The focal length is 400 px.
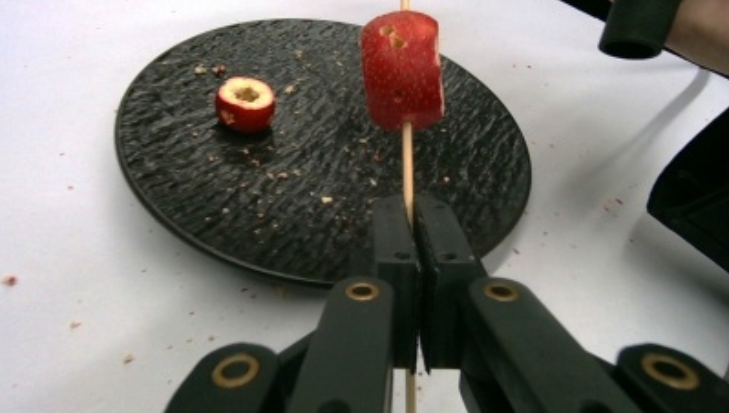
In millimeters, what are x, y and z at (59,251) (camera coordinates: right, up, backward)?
(-121, -18, -157)

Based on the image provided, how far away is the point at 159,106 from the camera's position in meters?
0.195

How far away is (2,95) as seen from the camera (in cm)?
20.9

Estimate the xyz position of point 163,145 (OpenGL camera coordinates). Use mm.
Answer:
(-91, 28, -180)

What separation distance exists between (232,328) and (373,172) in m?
0.100

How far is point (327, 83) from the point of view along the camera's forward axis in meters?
0.249

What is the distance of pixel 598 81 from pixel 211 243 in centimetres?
34.7

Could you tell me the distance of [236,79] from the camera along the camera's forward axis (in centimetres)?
20.3

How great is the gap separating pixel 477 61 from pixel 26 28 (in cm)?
31.7

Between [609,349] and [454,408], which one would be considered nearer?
[454,408]

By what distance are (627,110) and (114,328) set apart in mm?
366

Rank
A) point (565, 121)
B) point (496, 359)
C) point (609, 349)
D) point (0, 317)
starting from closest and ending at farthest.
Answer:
point (496, 359) → point (0, 317) → point (609, 349) → point (565, 121)

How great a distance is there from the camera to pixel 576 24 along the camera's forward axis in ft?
1.377

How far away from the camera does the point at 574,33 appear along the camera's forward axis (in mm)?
401

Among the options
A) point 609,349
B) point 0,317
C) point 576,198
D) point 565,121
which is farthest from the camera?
point 565,121

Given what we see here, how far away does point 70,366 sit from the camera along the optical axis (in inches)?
5.19

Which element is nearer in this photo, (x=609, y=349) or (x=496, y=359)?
(x=496, y=359)

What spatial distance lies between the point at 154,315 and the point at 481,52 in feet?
1.028

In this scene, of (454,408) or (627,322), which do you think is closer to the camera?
(454,408)

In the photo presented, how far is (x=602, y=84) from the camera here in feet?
1.103

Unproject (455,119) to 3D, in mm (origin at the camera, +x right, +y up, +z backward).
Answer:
(55, 52, -239)

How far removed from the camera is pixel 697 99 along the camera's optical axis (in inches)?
13.62
